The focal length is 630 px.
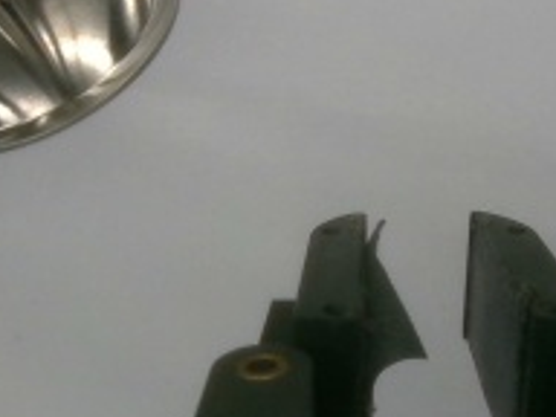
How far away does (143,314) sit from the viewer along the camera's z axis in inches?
8.32

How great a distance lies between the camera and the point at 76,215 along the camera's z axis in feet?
0.789

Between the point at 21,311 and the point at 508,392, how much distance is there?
0.187m

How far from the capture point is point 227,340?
7.81 inches

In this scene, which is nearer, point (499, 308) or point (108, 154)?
point (499, 308)

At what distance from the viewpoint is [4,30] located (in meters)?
0.286

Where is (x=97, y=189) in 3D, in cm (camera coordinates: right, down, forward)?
(-6.6, -0.7, 24.5)

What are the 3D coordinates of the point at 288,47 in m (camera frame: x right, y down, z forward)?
(0.005, -0.066, 0.261)

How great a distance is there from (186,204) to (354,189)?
0.199 ft

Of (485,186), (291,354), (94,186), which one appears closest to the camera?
(291,354)

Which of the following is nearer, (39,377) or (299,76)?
(39,377)

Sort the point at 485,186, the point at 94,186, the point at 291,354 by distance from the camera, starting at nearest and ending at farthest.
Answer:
1. the point at 291,354
2. the point at 485,186
3. the point at 94,186

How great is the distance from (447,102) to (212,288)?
0.106 m

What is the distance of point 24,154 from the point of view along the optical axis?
0.867 ft

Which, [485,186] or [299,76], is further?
[299,76]

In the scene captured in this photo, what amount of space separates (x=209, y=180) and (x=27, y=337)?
7.9 centimetres

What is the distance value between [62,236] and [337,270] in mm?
173

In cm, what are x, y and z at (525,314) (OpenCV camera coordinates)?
(3.0, 1.3, 7.2)

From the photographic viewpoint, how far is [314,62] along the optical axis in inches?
9.95

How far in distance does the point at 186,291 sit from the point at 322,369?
14.2 cm

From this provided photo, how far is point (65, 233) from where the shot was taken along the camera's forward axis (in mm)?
238

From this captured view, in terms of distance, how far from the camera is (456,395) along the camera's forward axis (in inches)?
6.75

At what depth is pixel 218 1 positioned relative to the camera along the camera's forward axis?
11.30 inches
